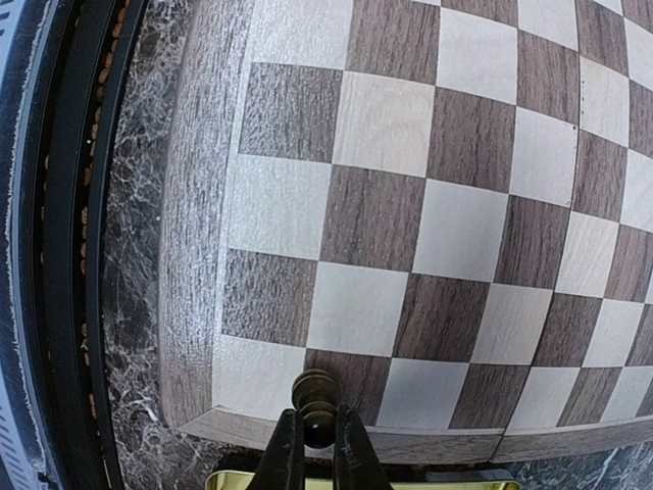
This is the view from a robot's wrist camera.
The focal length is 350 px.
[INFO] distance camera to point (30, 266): 0.14 meters
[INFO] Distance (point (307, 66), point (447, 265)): 0.08 meters
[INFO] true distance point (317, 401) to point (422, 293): 0.05 meters
